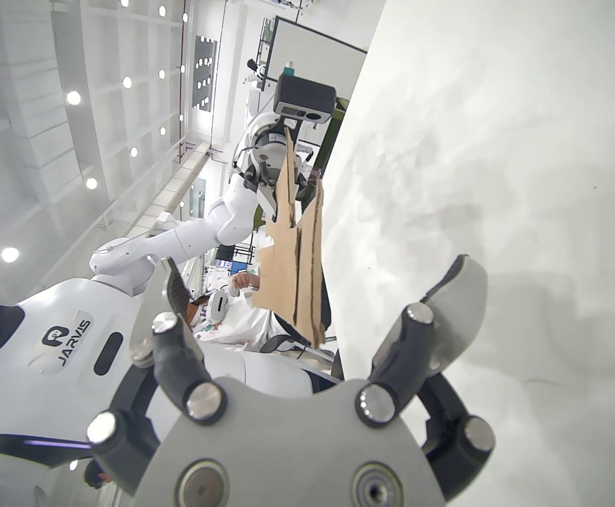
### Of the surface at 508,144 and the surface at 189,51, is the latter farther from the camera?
yes

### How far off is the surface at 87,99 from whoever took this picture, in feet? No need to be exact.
12 ft.

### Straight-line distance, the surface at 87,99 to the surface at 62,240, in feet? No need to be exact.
Around 8 ft, point to point.

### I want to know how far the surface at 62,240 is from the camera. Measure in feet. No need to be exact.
Depth: 12 ft.

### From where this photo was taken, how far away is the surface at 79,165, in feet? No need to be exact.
Close to 13 ft.

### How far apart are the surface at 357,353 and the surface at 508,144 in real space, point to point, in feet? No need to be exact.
Best guess: 1 ft.

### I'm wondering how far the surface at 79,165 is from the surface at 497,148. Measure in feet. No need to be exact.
Close to 19 ft.

